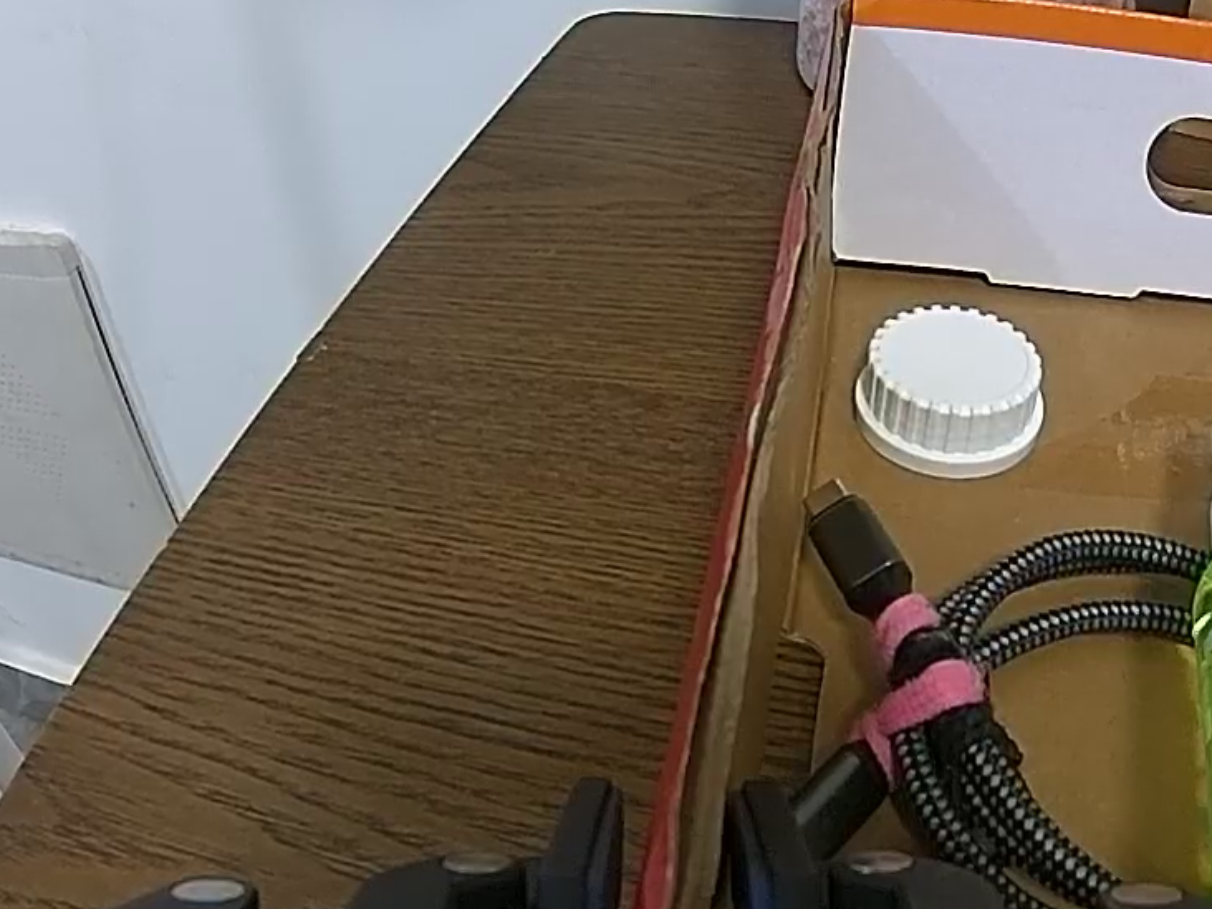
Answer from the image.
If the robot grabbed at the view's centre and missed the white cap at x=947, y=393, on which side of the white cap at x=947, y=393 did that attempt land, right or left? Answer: left
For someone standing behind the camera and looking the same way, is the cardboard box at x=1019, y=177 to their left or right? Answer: right
